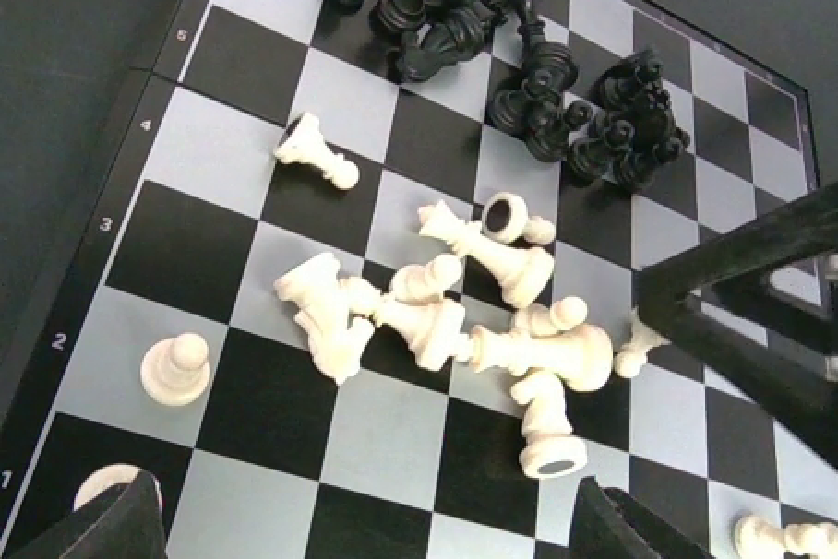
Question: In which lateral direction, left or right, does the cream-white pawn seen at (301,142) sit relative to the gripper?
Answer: The cream-white pawn seen at (301,142)? left.

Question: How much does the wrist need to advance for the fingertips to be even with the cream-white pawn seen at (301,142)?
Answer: Something like 0.122 metres.

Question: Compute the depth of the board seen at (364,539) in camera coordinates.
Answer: Maybe 0.175 metres.

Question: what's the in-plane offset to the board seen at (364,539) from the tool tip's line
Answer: Roughly 0.001 metres left and 0.062 metres down.

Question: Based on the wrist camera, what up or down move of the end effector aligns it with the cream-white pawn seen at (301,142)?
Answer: Just 0.018 metres up.

